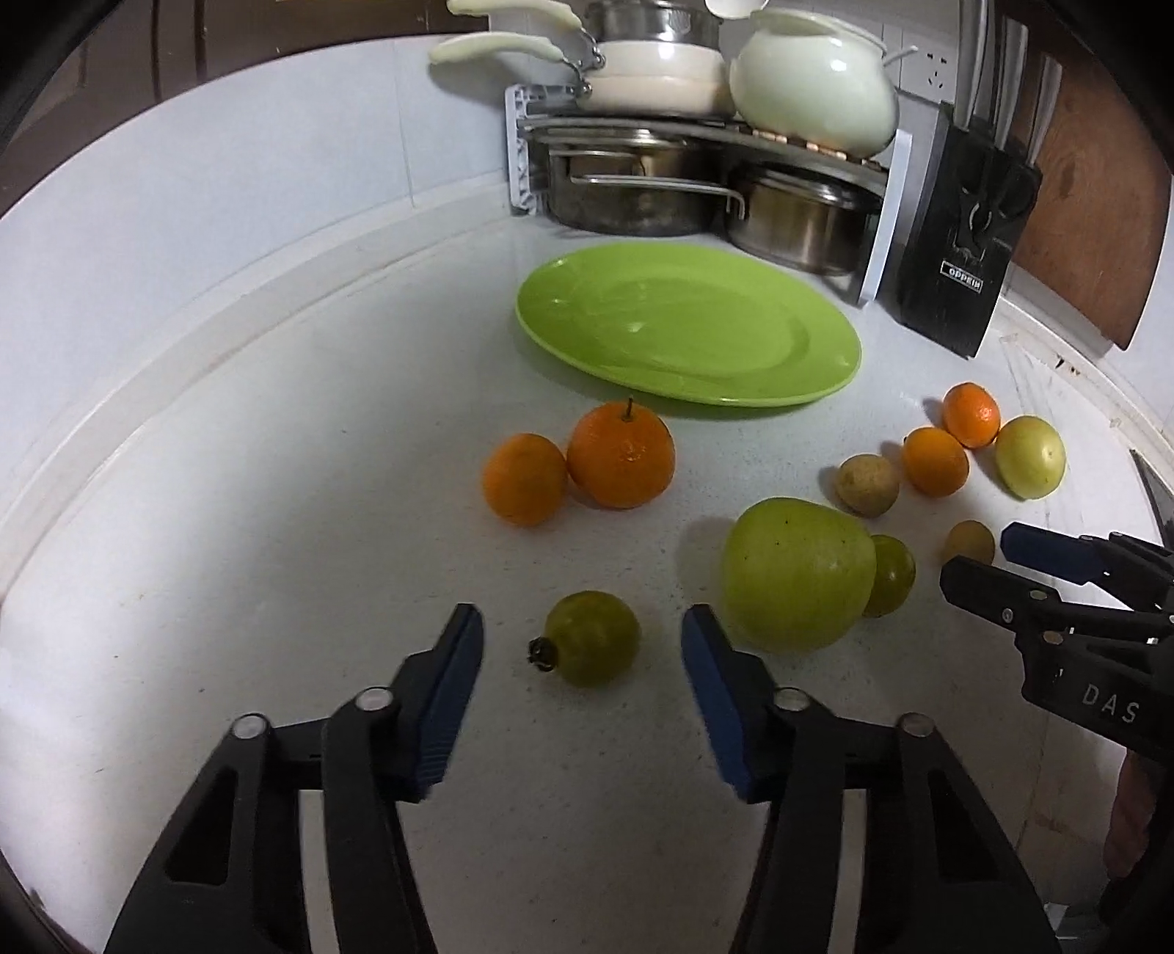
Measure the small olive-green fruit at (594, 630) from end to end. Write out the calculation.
True size ≈ 2.8 cm
Edge pixels: (563, 680), (616, 598)
Apparent size = √((616 - 563)² + (680 - 598)²) = 98 px
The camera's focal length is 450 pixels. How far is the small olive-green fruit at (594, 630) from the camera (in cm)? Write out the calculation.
Depth = focal length × true size / apparent size = 450 × 2.8 / 98 = 12.9 cm
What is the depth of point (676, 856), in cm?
9.6
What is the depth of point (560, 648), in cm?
11.9
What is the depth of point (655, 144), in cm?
30.9
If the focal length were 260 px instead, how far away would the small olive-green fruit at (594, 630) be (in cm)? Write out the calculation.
Depth = focal length × true size / apparent size = 260 × 2.8 / 98 = 7.4 cm
